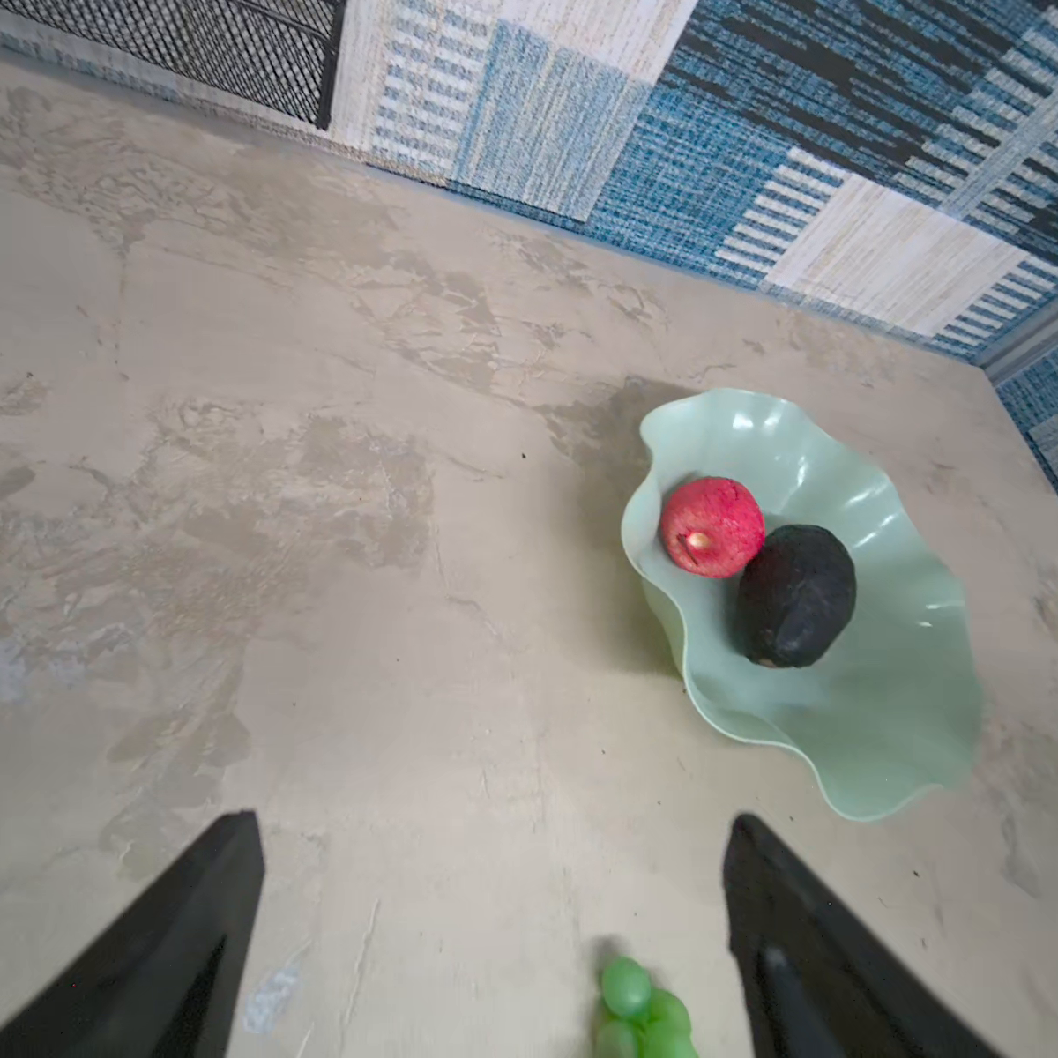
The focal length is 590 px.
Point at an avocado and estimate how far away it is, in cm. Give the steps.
Pixel: (793, 607)
Opposite edges: (788, 666), (802, 525)
Size in the image = √((802 − 788)² + (666 − 525)²) = 142 px
Actual size ≈ 8.0 cm
Depth = focal length × actual size / size in the image = 590 × 8.0 / 142 = 33.2 cm
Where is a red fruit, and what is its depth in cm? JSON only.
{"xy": [711, 516], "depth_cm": 33.6}
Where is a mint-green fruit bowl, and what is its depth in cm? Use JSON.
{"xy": [882, 714], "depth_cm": 33.0}
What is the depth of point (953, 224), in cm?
57.9
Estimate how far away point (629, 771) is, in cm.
29.5
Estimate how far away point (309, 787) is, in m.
0.241
